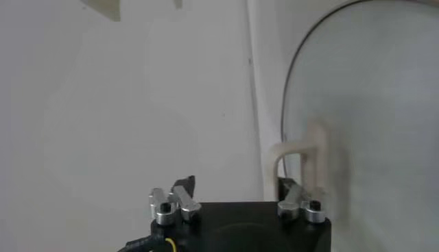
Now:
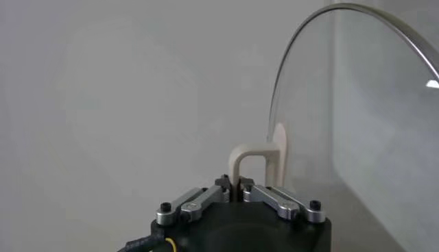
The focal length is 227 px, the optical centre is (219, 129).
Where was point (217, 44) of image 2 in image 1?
[134, 81]
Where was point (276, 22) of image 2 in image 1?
[197, 60]
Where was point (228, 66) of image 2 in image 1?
[149, 104]
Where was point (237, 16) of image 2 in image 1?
[155, 52]
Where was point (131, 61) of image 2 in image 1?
[32, 99]
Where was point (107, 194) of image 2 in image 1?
out of view
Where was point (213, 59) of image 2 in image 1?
[131, 97]
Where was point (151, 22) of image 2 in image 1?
[55, 55]
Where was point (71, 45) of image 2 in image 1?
out of view
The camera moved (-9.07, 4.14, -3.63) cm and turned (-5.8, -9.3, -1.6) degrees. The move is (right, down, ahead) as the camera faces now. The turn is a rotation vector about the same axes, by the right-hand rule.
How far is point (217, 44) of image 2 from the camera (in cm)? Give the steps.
Match in image 1: (134, 81)
Lens distortion: small
With the camera's turn undone = (134, 81) rotated by (5.8, 9.3, 1.6) degrees = (174, 57)
Disparity in x = 174 - 217 = -43 px
Pixels from centre = 174 - 219 = -45 px
Depth = (focal length * move right - pixels from centre * move ahead) / disparity = (227 * (-9.07) - (-45) * (-3.63)) / (-43) = (-2058.89 - 163.35) / (-43) = -2222.24 / (-43) = 51.7 cm
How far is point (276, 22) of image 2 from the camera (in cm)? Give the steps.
Match in image 1: (197, 60)
Lens distortion: small
With the camera's turn undone = (197, 60) rotated by (5.8, 9.3, 1.6) degrees = (236, 34)
Disparity in x = 236 - 276 = -40 px
Pixels from centre = 236 - 219 = 17 px
Depth = (focal length * move right - pixels from centre * move ahead) / disparity = (227 * (-9.07) - 17 * (-3.63)) / (-40) = (-2058.89 - (-61.71)) / (-40) = -1997.18 / (-40) = 49.9 cm
